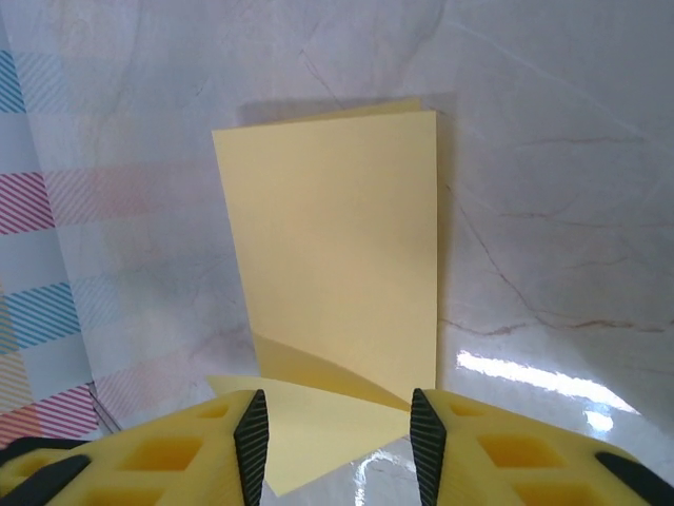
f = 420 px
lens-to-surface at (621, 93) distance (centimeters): 8.0
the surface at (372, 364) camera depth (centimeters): 15.0
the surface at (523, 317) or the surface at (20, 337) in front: surface at (523, 317)
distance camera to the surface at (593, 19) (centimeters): 8.1
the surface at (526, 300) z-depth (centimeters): 10.4
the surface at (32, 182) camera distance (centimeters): 61.4
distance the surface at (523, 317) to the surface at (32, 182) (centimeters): 72.3
